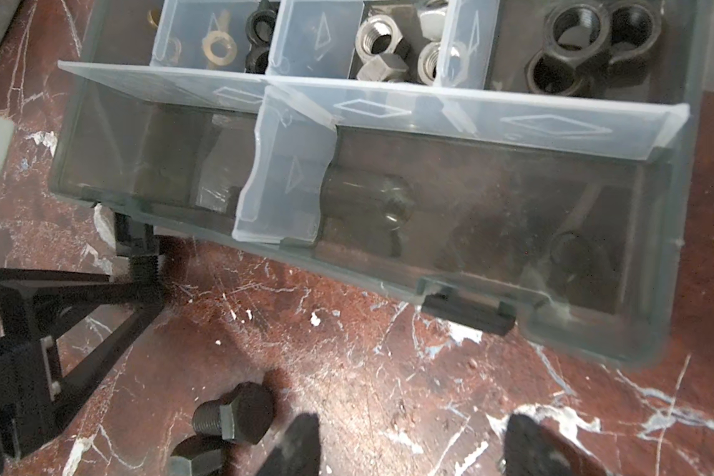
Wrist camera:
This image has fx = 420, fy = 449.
Q1. Tell me the gap between the fingertips and the case near <471, 269>.
A1. Approximately 9.8 cm.

